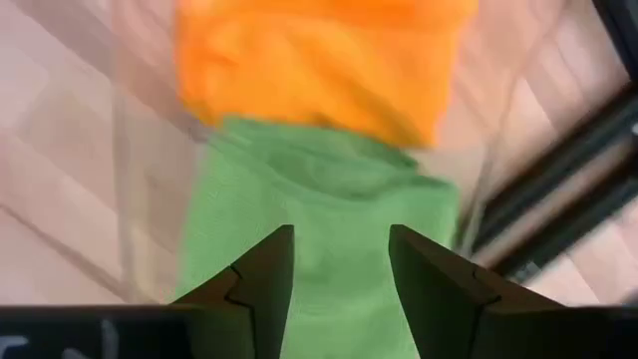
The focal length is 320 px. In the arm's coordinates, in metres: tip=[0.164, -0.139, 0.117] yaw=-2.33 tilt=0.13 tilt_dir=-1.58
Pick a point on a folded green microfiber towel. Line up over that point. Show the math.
Folded green microfiber towel: at (319, 228)
Where the gripper would land: (315, 159)
Error right in the picture ≈ 0.003 m
Error up in the picture ≈ -0.051 m
Picture right, in the arm's axes = (cos(yaw), sin(yaw)) = (cos(-2.33), sin(-2.33)) = (-0.688, -0.725)
Picture up, in the arm's axes = (-sin(yaw), cos(yaw)) = (0.725, -0.688)
Move = error right · picture right + error up · picture up = 0.003 · (-0.688, -0.725) + (-0.051) · (0.725, -0.688) = (-0.039, 0.033) m
Target = tip + move = (0.164, -0.139) + (-0.039, 0.033) = (0.125, -0.106) m
Distance to move = √((-0.039)² + 0.033²) = 0.051 m
Lined up to begin with (within 0.02 m)? 0.051 ≥ 0.02, so no
